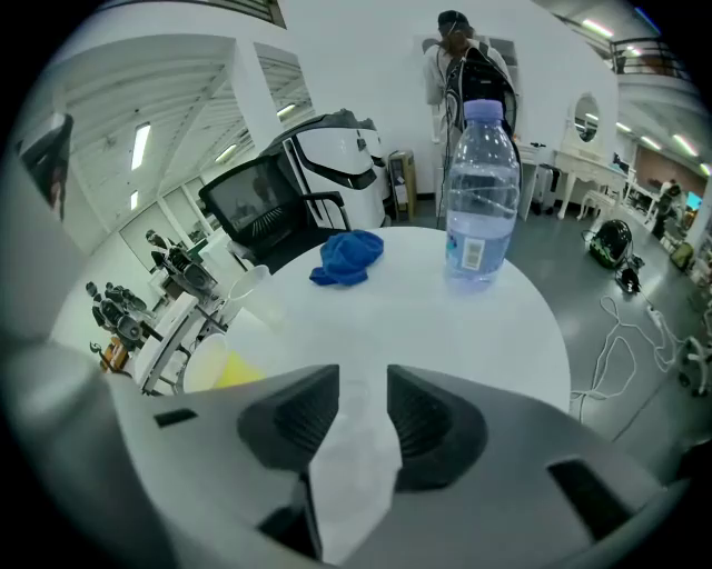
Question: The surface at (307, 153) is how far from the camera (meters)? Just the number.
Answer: 0.787

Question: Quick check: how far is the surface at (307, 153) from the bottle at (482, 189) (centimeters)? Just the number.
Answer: 103.1

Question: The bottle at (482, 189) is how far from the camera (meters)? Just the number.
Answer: 0.104

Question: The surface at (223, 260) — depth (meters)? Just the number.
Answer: 2.755

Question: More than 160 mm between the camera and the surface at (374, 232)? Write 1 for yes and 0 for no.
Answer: 1

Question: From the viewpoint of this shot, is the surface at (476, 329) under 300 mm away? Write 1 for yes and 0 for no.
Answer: 1

